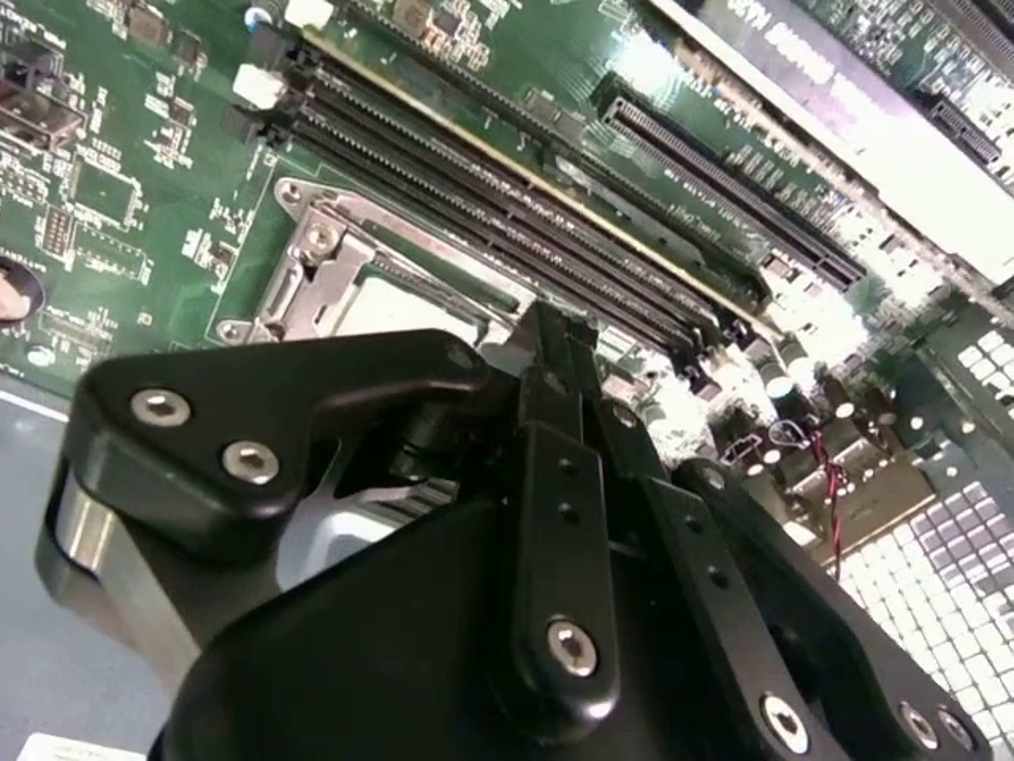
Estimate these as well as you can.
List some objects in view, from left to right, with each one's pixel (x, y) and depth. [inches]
green motherboard: [154, 227]; 7.2 in
black RAM slot: [414, 195]; 6.6 in
black expansion slot: [487, 205]; 6.7 in
black RAM slot: [537, 214]; 6.9 in
black expansion slot: [667, 143]; 6.0 in
black expansion slot: [748, 289]; 6.9 in
red and black wire: [837, 478]; 8.7 in
black expansion slot: [957, 127]; 5.9 in

